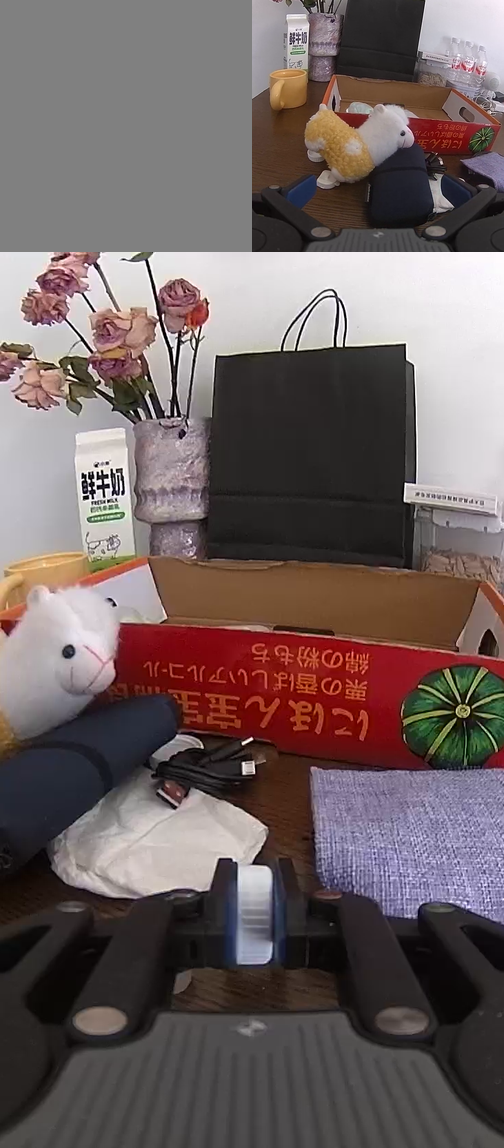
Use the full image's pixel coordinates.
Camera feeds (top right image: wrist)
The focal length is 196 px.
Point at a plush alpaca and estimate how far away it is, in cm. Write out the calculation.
Position in the image: (359, 142)
Edges: (305, 143), (412, 143)
Span in pixels = 412 − 305 = 107 px
Physical span ≈ 13.4 cm
Depth = focal length × physical span ÷ span in pixels = 196 × 13.4 ÷ 107 = 24.5 cm
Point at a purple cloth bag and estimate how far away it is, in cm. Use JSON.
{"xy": [497, 170], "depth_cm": 25.7}
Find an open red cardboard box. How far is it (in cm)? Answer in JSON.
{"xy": [445, 135], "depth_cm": 31.7}
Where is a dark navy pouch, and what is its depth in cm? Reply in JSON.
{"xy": [398, 187], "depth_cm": 20.9}
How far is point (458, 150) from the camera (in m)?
0.340
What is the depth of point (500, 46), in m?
0.689
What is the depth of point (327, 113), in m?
0.243
